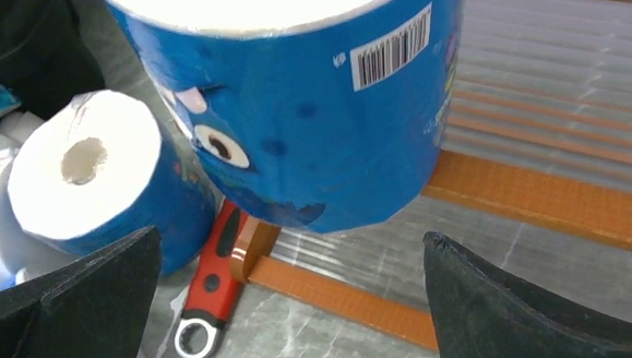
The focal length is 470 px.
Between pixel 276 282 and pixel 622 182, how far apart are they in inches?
10.05

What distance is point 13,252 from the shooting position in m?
0.306

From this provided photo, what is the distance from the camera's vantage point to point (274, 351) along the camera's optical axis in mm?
329

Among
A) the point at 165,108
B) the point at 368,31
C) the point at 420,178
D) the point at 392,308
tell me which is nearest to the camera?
the point at 368,31

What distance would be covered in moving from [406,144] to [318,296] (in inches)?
7.46

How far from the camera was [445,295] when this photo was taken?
0.124 metres

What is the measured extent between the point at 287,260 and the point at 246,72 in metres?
0.254

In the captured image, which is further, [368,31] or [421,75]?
[421,75]

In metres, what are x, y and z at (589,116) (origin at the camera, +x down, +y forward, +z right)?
(-0.048, 0.367, 0.211)

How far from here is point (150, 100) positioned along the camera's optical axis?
458mm

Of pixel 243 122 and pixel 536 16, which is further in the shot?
pixel 536 16

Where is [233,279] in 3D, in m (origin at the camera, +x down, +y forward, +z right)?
(0.074, 0.346, -0.061)

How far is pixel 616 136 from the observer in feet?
1.165

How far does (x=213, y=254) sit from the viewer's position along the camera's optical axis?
35.6 cm

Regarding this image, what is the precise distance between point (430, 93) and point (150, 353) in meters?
0.297

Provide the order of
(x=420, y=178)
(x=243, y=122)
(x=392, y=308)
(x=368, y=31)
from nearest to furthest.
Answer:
(x=368, y=31) → (x=243, y=122) → (x=420, y=178) → (x=392, y=308)

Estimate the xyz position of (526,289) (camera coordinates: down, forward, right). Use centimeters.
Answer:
(2.3, 9.7, 4.3)

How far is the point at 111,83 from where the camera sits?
18.86 inches

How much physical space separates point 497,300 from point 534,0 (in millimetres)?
411

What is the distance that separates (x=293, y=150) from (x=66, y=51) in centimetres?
36.1

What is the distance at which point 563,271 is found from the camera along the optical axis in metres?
0.319

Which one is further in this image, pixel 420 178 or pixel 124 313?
pixel 420 178

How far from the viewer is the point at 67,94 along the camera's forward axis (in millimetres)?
430
